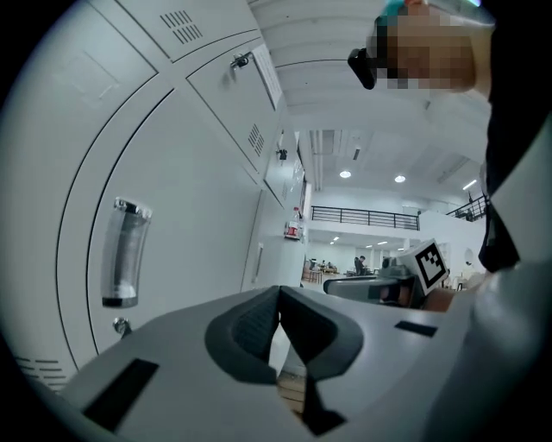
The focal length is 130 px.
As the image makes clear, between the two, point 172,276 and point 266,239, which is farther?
point 266,239

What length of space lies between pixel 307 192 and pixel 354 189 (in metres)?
2.27

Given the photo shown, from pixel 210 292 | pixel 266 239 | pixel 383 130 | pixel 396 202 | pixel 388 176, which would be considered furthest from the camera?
pixel 396 202

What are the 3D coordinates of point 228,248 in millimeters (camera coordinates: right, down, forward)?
(-95, 54, 247)

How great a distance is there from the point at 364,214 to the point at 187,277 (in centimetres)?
628.5

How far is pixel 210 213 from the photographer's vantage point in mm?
197

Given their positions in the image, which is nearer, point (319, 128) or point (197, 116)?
point (197, 116)

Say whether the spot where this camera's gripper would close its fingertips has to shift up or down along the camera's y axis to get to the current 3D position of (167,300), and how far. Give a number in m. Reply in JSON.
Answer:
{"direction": "down", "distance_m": 0.050}

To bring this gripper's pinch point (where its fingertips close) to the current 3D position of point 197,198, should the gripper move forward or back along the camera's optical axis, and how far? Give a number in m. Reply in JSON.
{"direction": "forward", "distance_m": 0.060}

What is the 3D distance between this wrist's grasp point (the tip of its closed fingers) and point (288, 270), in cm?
54.2

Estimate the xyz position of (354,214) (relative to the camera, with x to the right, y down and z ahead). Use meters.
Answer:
(3.390, -0.290, 5.210)

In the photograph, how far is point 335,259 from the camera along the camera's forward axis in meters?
5.03

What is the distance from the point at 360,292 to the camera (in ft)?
0.49

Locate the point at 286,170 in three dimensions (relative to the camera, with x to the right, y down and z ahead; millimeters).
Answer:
(44, -232, 574)

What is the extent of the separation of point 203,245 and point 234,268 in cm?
10.5

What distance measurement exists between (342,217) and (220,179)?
5.93 m

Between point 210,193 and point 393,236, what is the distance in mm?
6635

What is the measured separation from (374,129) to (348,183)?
488.3cm

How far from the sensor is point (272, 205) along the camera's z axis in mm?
443

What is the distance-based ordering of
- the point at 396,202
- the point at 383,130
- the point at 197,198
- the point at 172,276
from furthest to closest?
1. the point at 396,202
2. the point at 383,130
3. the point at 197,198
4. the point at 172,276

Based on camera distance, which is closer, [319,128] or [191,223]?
[191,223]

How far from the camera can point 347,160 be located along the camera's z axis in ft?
14.12

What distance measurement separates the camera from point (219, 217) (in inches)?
8.50

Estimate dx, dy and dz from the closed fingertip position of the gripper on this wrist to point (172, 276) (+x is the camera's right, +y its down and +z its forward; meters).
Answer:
(-0.143, 0.019, 0.025)

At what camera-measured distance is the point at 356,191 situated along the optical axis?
17.814 ft

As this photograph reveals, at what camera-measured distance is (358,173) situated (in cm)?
470.3

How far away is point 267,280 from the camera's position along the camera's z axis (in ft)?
1.50
